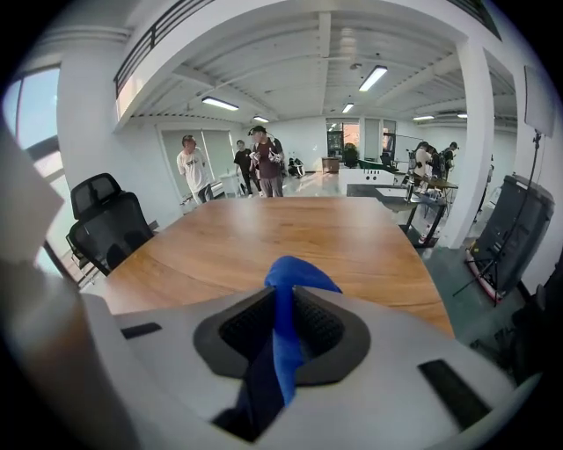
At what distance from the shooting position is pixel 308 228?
1.367 feet

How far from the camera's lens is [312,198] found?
632mm

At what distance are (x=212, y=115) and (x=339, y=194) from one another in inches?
197.63

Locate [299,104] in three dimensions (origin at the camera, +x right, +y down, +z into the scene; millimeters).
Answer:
(570, -4034, 3668)

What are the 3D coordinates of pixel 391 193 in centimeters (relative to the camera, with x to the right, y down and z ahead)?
(110.3, -28.1, 111.1)

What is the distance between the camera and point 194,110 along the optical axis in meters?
2.758

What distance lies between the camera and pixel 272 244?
14.51 inches

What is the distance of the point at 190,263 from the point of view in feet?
1.085

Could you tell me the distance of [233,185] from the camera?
4.323m

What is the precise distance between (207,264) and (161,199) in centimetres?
387.7

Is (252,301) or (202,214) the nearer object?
(252,301)

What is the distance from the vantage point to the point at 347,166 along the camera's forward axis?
5536 mm

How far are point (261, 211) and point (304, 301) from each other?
1.669 feet

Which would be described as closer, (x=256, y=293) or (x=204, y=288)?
(x=256, y=293)

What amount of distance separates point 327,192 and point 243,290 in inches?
157.55

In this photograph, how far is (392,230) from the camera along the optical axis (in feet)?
1.115

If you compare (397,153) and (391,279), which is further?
(397,153)

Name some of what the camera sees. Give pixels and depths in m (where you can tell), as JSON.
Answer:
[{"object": "blue cloth", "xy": [285, 325], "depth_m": 0.092}, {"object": "people", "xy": [264, 158], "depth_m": 2.221}, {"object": "chair", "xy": [106, 225]}]
